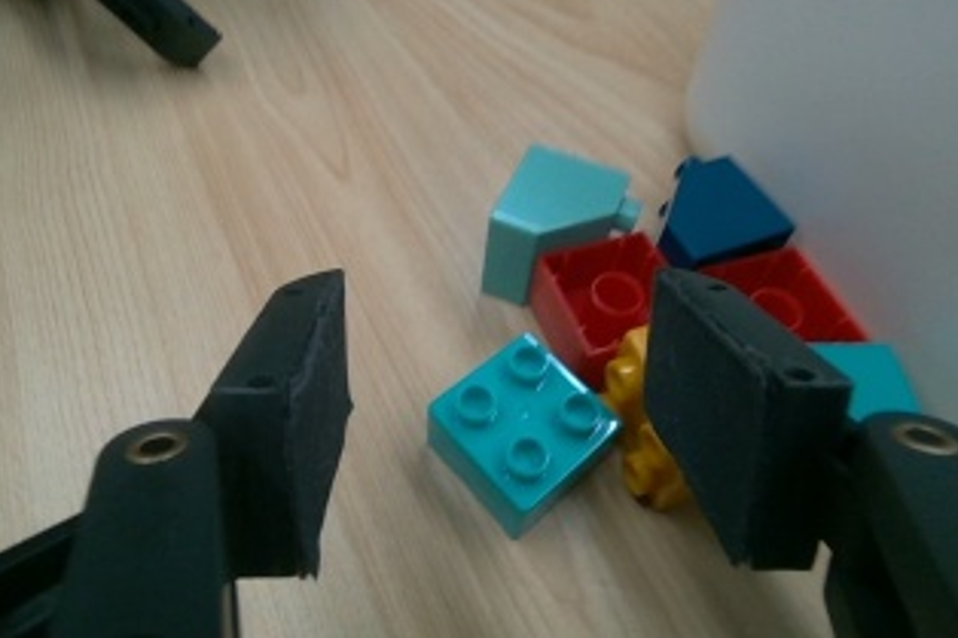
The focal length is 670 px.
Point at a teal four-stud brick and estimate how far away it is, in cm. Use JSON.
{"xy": [526, 428], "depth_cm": 14.5}
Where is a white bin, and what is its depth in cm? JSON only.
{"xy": [913, 135], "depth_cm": 13.7}
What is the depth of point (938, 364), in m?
0.14
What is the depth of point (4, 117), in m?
0.23
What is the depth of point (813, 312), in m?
0.17
